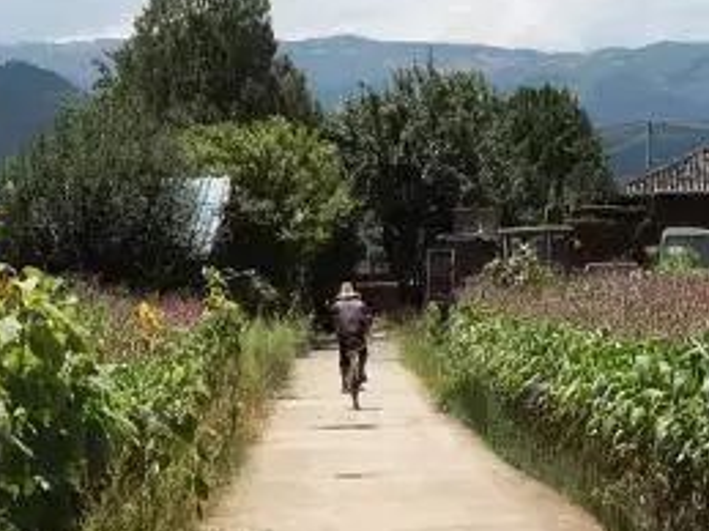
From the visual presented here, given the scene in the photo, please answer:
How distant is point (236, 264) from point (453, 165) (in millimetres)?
17709

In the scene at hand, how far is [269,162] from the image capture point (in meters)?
64.5

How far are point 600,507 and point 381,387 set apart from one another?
22.7 m

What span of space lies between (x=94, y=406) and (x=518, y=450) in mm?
10225

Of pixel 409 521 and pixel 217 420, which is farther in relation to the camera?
pixel 217 420

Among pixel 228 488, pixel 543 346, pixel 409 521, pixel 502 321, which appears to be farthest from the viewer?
pixel 502 321

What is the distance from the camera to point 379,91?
261 ft

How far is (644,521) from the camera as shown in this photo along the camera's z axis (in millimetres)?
12430

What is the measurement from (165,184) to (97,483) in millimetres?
40124

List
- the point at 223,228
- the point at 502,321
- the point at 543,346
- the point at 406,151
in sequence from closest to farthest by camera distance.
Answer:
1. the point at 543,346
2. the point at 502,321
3. the point at 223,228
4. the point at 406,151

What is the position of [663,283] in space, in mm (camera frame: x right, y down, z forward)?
(3496, 202, 22719)

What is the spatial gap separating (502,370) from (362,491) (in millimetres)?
5786

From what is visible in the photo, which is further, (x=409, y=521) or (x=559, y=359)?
(x=559, y=359)

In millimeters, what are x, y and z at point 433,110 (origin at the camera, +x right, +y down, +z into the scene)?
(3106, -6040, 78940)

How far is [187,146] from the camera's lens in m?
63.2

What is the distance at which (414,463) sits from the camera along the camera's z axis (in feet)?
66.6

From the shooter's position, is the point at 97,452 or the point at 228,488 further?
the point at 228,488

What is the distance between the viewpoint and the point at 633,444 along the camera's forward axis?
13.2 metres

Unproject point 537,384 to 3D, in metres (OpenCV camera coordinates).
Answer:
(1.77, 1.15, 19.40)

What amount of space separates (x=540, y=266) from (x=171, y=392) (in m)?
25.0

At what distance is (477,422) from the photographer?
24.7 meters

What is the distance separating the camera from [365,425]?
26.4 m

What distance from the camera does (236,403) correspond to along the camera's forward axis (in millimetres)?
23629
